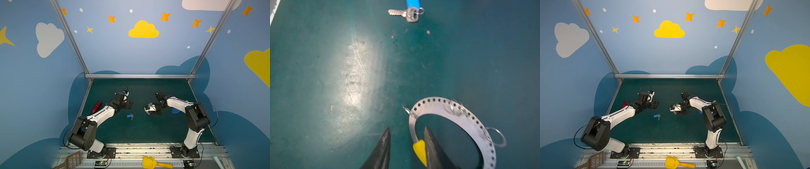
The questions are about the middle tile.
**100 mm — is the yellow sleeve seen at (419, 149) closer than that to the camera?**
no

**Estimate the distance from the camera to the surface at (392, 82). Measure in millimetres. Just the number.**
147

**The surface at (507, 148) is how far from the camera in millimetres? Just the number.**
139

**does the surface at (437, 40) exceed 300 mm in distance from the camera**
no

**Check if the surface at (516, 25) is closer to camera than the surface at (412, 103).**
no

**Kindly provide the distance between the yellow sleeve seen at (419, 149) and the surface at (412, 103). Measure in millimetres. Just the number.**
58

**how far away is the surface at (437, 40) from the surface at (507, 148)
Measure in millimetres. Just the number.**
186

**Judge whether the surface at (442, 111) lies more than 350 mm away from the camera.**
no

